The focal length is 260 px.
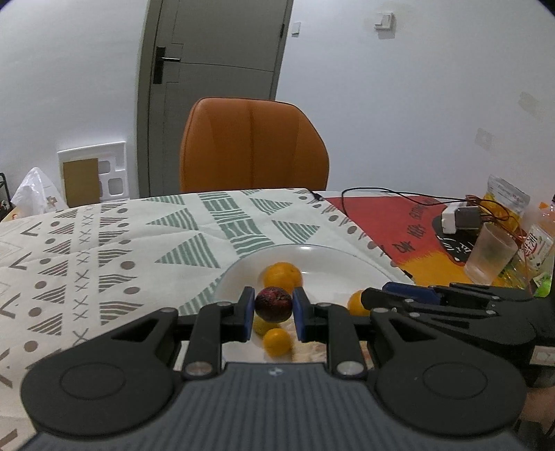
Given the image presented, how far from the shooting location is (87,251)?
0.27 m

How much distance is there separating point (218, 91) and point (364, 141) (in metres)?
0.95

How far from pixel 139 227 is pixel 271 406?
352mm

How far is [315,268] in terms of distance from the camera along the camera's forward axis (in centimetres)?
29.9

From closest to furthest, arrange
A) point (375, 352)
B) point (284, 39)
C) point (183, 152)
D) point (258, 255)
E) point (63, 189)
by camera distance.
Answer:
point (375, 352) < point (258, 255) < point (183, 152) < point (63, 189) < point (284, 39)

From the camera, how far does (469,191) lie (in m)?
0.65

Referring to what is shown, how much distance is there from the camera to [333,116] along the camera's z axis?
3.795 ft

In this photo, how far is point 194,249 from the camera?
319 mm

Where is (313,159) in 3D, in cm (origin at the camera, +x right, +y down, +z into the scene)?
(11.8, -22.5, 78.0)

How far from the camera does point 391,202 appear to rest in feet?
1.98

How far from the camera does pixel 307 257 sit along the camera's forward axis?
0.30 m

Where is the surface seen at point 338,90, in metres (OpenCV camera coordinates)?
(0.303, -0.675, 1.079)

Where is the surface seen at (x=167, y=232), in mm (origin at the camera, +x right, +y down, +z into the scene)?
(-149, 2, 336)

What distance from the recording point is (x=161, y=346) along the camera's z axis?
70mm

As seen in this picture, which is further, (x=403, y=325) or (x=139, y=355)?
(x=403, y=325)

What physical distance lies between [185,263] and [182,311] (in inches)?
2.90

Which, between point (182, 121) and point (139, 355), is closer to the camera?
point (139, 355)

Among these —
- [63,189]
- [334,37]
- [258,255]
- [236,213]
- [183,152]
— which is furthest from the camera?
[63,189]

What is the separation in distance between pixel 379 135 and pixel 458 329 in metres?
1.00

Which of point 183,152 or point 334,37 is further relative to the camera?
point 334,37

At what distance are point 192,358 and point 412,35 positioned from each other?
110.5 centimetres

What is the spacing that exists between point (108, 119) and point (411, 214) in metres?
1.56

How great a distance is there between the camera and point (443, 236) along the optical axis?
0.50 m
